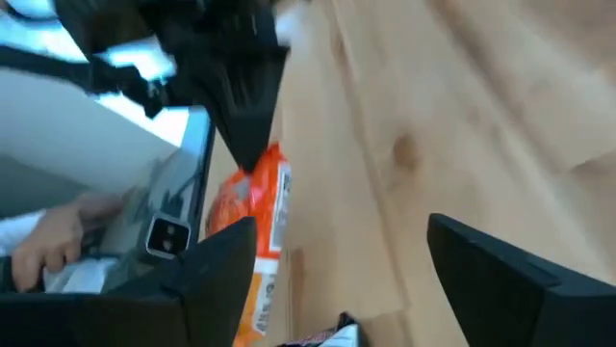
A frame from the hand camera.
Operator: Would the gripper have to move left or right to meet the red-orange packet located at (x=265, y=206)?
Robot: Left, I think.
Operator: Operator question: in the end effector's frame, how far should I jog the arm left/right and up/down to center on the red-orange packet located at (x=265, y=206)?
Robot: You'd move 3.9 centimeters left and 2.7 centimeters down.
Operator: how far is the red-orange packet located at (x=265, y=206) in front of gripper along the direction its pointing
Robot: Looks like 7.0 centimeters.
